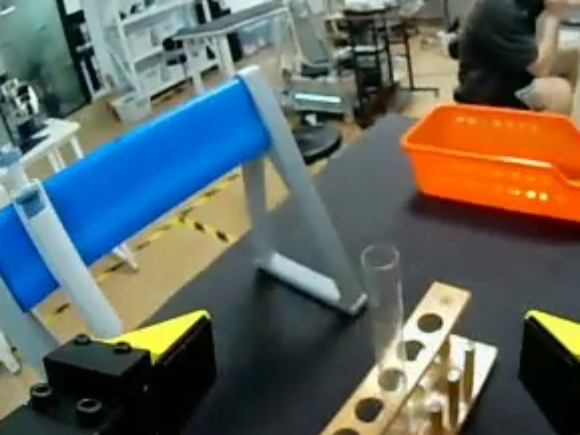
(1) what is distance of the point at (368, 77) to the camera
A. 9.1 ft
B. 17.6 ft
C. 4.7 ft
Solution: A. 9.1 ft
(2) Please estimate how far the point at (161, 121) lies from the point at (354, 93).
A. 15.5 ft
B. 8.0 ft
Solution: B. 8.0 ft
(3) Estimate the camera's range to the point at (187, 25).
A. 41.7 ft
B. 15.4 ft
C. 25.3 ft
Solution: B. 15.4 ft
